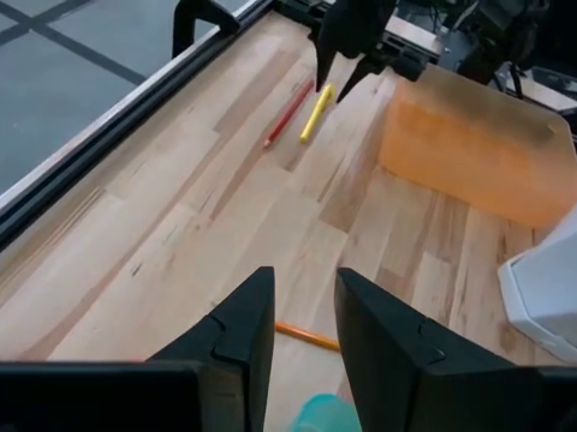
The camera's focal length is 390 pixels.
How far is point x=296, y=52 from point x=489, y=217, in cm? 38.3 centimeters
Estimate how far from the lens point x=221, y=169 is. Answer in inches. 17.7 inches
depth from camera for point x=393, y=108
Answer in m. 0.544 meters
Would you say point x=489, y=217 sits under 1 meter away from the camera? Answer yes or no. yes
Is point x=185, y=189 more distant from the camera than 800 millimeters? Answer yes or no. no
